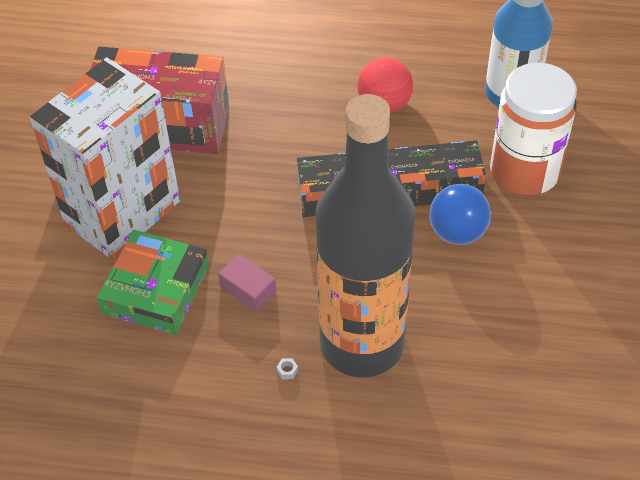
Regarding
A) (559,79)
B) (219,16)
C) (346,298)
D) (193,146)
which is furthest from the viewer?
(219,16)

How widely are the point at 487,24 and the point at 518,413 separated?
47.6cm

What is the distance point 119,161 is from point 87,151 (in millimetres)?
49

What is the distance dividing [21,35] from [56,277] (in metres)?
0.333

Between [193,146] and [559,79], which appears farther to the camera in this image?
[193,146]

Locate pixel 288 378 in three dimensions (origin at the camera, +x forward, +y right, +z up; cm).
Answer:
(100.3, -2.7, -12.1)

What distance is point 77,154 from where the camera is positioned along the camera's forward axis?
966mm

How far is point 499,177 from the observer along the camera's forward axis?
3.654ft

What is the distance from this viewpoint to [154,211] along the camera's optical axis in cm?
109.4

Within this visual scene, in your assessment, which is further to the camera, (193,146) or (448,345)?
(193,146)

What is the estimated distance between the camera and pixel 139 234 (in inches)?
41.89

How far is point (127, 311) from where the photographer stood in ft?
3.366

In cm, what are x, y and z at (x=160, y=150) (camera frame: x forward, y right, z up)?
(104.7, -14.5, 8.2)

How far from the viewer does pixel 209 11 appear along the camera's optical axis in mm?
1281

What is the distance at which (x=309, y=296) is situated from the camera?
3.460 ft

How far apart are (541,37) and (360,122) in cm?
39.8

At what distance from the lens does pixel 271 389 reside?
3.275 ft
